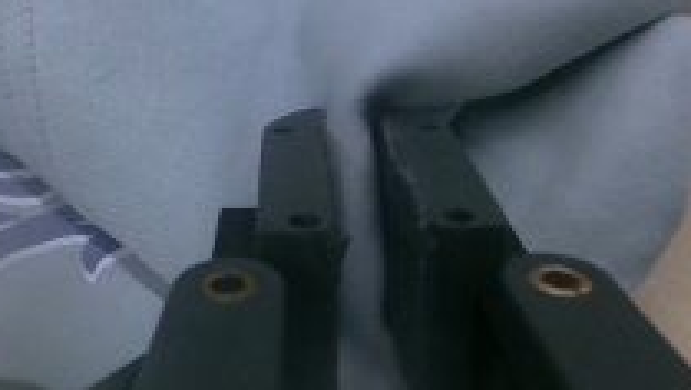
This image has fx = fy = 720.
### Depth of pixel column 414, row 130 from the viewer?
The estimated depth of pixel column 414, row 130 from the camera is 9.7 centimetres.

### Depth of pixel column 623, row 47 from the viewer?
The estimated depth of pixel column 623, row 47 from the camera is 11.4 centimetres.

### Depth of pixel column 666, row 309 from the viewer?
The estimated depth of pixel column 666, row 309 from the camera is 11.6 centimetres.

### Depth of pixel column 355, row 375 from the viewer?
The estimated depth of pixel column 355, row 375 from the camera is 9.2 centimetres.

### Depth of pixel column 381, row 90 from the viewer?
The estimated depth of pixel column 381, row 90 from the camera is 10.2 centimetres.

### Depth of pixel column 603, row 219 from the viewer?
The estimated depth of pixel column 603, row 219 from the camera is 9.8 centimetres.

